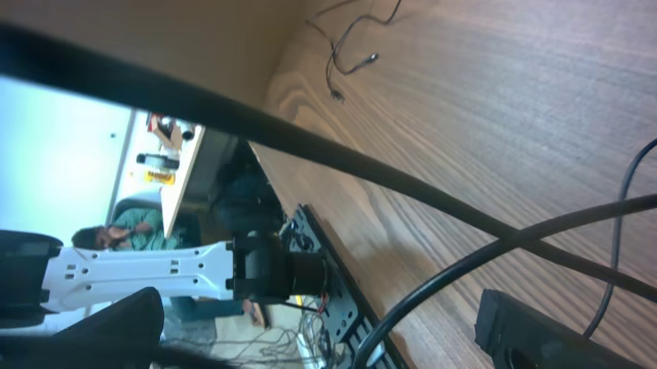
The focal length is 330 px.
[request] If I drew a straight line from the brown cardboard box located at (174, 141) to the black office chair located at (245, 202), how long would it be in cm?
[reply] 58.1
